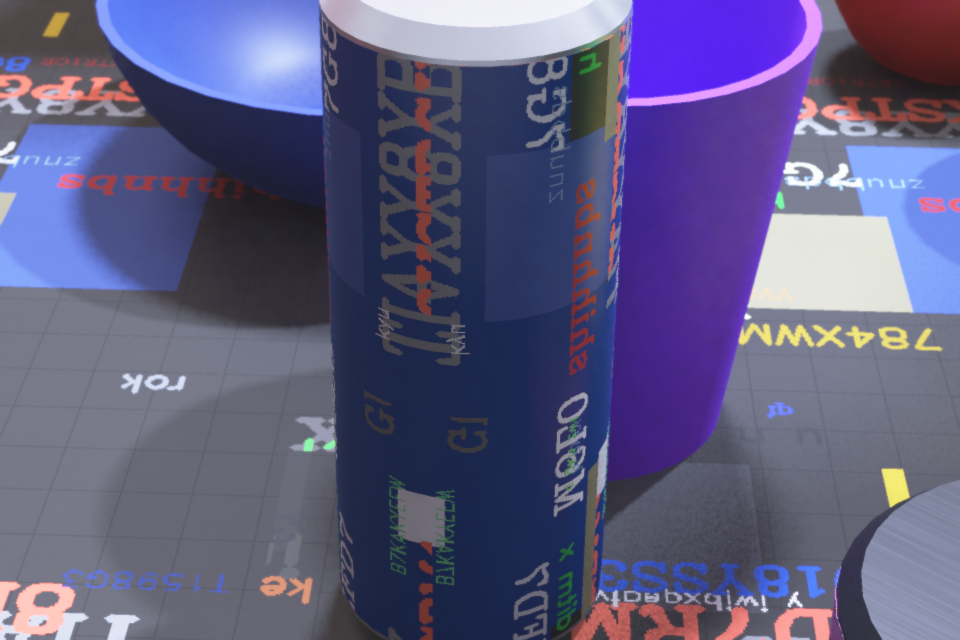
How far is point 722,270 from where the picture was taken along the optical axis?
1.330 ft

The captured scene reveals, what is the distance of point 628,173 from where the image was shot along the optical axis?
1.241 feet

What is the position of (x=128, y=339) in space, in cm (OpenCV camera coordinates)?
(-8.6, 0.5, 47.9)

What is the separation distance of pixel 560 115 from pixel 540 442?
2.56 inches

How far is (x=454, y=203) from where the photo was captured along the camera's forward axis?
32.3 cm

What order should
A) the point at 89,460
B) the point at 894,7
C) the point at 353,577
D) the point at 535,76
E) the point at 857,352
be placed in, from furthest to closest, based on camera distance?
1. the point at 894,7
2. the point at 857,352
3. the point at 89,460
4. the point at 353,577
5. the point at 535,76

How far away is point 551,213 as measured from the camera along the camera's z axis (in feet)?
1.075

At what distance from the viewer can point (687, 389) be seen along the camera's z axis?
42.3 cm

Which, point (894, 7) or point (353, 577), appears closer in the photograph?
point (353, 577)

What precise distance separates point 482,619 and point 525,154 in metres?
0.099

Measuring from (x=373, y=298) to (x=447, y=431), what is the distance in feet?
0.091

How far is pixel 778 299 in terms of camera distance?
0.498 m

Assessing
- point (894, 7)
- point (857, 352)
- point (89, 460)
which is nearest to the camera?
point (89, 460)

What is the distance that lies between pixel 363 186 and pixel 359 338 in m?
0.032

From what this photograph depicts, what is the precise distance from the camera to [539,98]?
1.033 ft

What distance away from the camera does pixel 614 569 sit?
406mm

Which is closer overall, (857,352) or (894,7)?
(857,352)

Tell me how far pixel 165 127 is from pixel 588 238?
0.671 ft

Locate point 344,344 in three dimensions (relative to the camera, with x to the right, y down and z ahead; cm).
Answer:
(-2.5, 0.4, 35.4)

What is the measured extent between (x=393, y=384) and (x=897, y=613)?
97 mm

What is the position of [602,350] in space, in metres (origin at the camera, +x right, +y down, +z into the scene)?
(0.022, 0.006, 0.355)

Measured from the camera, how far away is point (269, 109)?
47.5 cm

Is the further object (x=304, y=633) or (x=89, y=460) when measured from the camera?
(x=89, y=460)
